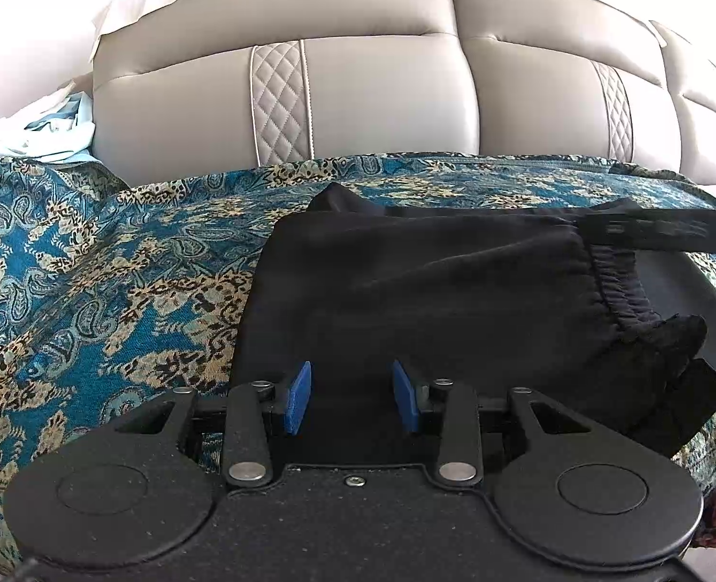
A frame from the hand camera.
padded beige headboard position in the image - [380, 98]
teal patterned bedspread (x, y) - [92, 266]
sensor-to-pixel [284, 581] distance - 0.037m
